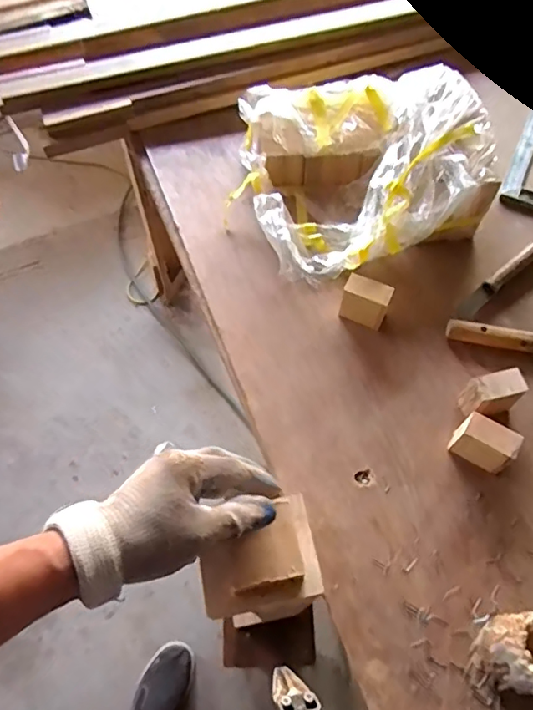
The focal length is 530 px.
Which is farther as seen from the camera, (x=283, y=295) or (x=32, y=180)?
(x=32, y=180)

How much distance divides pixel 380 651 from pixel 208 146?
2.515 feet

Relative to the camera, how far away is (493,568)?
573mm

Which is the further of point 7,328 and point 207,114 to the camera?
point 7,328

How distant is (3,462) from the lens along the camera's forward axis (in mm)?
1361

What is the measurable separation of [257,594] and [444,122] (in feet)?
2.079

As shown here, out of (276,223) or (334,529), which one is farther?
(276,223)

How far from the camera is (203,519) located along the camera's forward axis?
1.261ft

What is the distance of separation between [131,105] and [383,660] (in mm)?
861

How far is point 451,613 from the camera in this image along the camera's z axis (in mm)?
551

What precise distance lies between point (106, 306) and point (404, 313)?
1.098m

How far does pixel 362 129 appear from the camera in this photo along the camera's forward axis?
784 mm

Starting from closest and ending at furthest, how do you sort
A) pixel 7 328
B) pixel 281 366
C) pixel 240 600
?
pixel 240 600 < pixel 281 366 < pixel 7 328

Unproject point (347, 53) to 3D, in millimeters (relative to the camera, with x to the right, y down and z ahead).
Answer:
(140, -526, 924)

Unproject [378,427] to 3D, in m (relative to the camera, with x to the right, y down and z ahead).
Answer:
(0.139, 0.090, 0.658)

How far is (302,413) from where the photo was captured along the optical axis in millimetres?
658

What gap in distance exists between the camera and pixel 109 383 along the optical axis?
1.457 metres

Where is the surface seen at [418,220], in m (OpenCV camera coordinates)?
(0.203, -0.179, 0.706)

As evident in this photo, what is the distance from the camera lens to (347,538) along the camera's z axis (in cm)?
58.3

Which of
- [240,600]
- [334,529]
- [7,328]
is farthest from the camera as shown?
[7,328]

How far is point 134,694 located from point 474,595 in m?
0.855

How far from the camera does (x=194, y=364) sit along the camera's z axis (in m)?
1.457

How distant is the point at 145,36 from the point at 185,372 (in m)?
0.802
